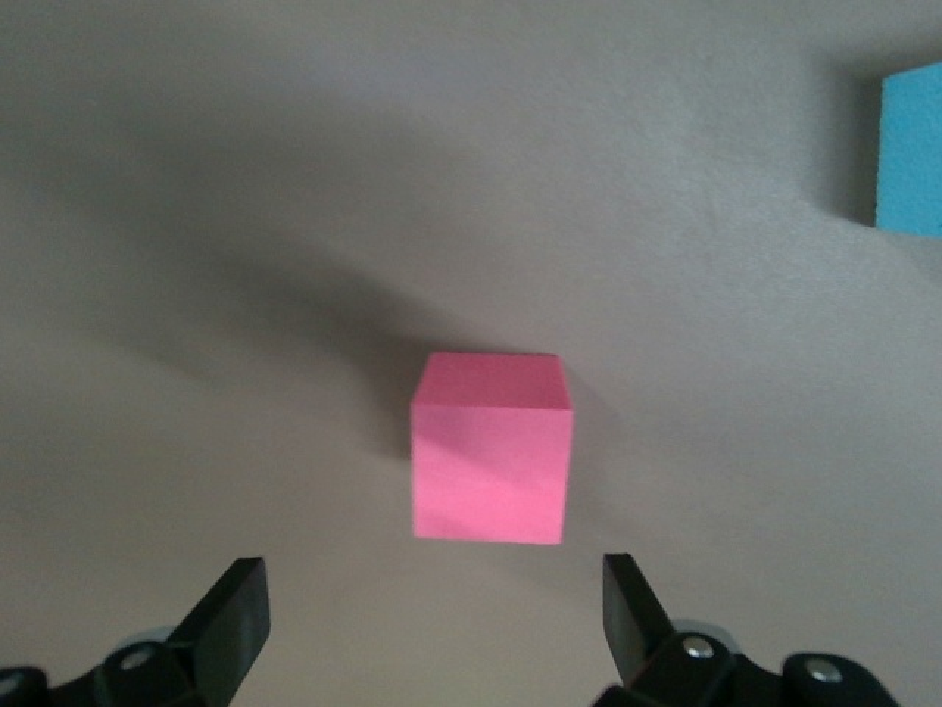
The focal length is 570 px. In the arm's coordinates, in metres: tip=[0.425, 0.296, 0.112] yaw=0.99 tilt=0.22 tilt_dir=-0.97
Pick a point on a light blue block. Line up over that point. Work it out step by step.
Light blue block: at (910, 121)
Spot straight below the gripper: (454, 479)
Gap right in the image ≈ 0.163 m
Gap up in the image ≈ 0.123 m
Image right, in the arm's axes = (cos(yaw), sin(yaw)) = (cos(0.99), sin(0.99)) = (0.549, 0.836)
Image up, in the arm's axes = (-sin(yaw), cos(yaw)) = (-0.836, 0.549)
Move = gap right * image right + gap up * image up = 0.163 * (0.549, 0.836) + 0.123 * (-0.836, 0.549) = (-0.013, 0.204) m
New position = tip + move = (0.425, 0.296) + (-0.013, 0.204) = (0.412, 0.500) m
Distance to move = sqrt((-0.013)^2 + 0.204^2) = 0.204 m
Already lined up (within 0.02 m)? 0.204 >= 0.02, so no
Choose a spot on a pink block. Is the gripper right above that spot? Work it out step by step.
Pink block: at (492, 413)
Spot straight below the gripper: (454, 479)
Gap right in the image ≈ 0.014 m
Gap up in the image ≈ 0.026 m
Image right, in the arm's axes = (cos(yaw), sin(yaw)) = (cos(0.99), sin(0.99)) = (0.549, 0.836)
Image up, in the arm's axes = (-sin(yaw), cos(yaw)) = (-0.836, 0.549)
Move = gap right * image right + gap up * image up = 0.014 * (0.549, 0.836) + 0.026 * (-0.836, 0.549) = (-0.014, 0.026) m
New position = tip + move = (0.425, 0.296) + (-0.014, 0.026) = (0.411, 0.322) m
Distance to move = sqrt((-0.014)^2 + 0.026^2) = 0.030 m
Lined up (within 0.02 m)? 0.030 >= 0.02, so no
